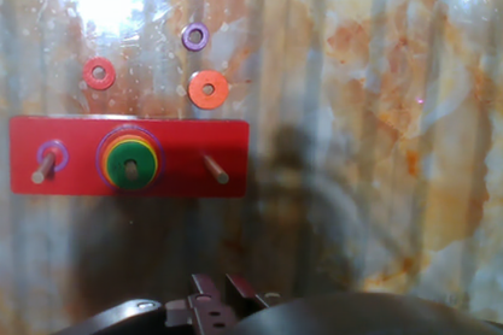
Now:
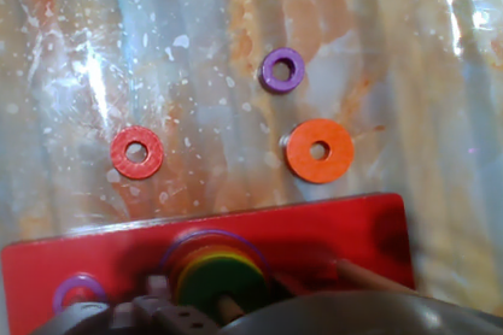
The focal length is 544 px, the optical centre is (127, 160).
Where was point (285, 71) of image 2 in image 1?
[198, 37]
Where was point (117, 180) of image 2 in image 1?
[85, 88]
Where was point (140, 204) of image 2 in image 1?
[97, 104]
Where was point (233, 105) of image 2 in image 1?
[163, 53]
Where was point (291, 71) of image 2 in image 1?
[201, 38]
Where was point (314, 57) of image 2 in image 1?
[217, 30]
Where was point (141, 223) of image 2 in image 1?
[95, 116]
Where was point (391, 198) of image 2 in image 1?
[242, 124]
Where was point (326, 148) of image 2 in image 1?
[213, 88]
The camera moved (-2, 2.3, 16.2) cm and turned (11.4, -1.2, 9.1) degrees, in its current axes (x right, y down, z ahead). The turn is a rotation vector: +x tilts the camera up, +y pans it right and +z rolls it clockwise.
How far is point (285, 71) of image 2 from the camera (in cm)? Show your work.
Same point in image 1: (198, 37)
Lens distortion: small
Without the rotation = (198, 37) rotated by (-11.4, 1.2, -9.1) degrees = (196, 136)
Disparity in x = 196 − 285 = -89 px
Pixels from centre = 196 − 127 = 69 px
Depth = (focal length × move right − pixels from centre × move ahead) ÷ disparity = (544 × (-2) − 69 × 16.2) ÷ (-89) = (-1088 − 1117.8) ÷ (-89) = -2205.8 ÷ (-89) = 24.8 cm
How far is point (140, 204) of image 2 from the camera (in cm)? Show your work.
Same point in image 1: (97, 104)
Lens distortion: small
Without the rotation = (97, 104) rotated by (-11.4, 1.2, -9.1) degrees = (109, 217)
Disparity in x = 109 − 140 = -31 px
Pixels from centre = 109 − 127 = -18 px
Depth = (focal length × move right − pixels from centre × move ahead) ÷ disparity = (544 × (-2) − (-18) × 16.2) ÷ (-31) = (-1088 − (-291.6)) ÷ (-31) = -796.4 ÷ (-31) = 25.7 cm
